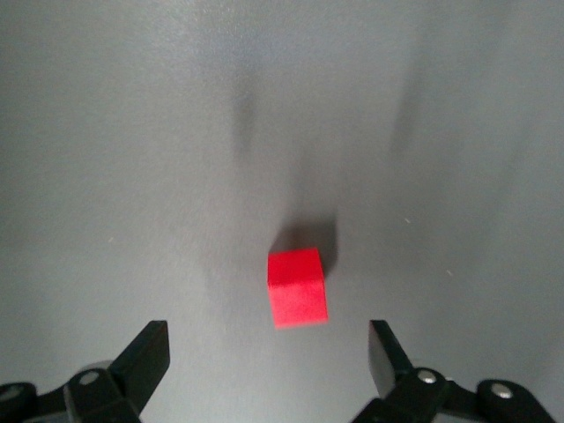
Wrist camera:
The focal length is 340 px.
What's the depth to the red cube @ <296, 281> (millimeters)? 207
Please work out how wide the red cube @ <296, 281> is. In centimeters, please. 3.3
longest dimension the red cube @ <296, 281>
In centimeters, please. 4.9
